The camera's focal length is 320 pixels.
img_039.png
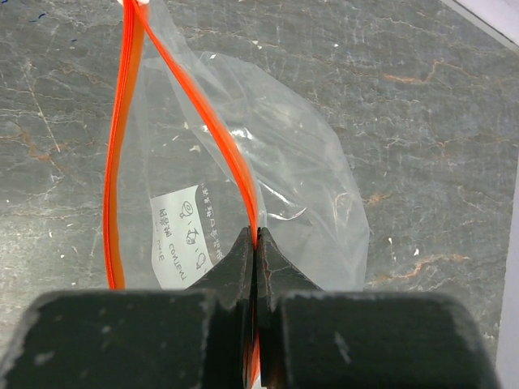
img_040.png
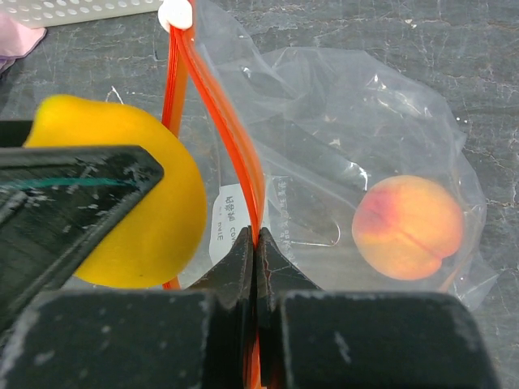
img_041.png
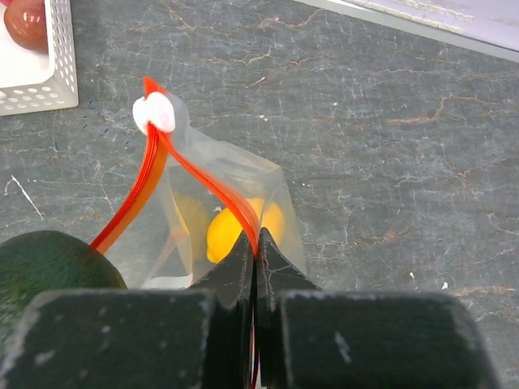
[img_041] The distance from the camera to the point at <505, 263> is 43.1 cm.
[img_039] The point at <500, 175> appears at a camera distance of 49.3 cm.
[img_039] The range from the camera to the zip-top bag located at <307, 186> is 35.6 cm.
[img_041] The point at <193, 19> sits 46.2 cm from the camera.
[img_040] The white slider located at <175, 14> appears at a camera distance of 14.5 cm.
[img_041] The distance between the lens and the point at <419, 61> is 49.1 cm.
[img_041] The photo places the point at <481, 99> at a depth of 48.9 cm.
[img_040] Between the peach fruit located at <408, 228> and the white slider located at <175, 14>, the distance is 26.1 cm.
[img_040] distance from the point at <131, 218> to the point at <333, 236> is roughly 23.6 cm
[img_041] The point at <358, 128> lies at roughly 45.2 cm from the camera.
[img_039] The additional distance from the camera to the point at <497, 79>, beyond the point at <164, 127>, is 19.8 cm.
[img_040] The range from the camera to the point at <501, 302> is 28.5 cm.
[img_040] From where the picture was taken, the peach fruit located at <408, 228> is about 29.6 cm away.
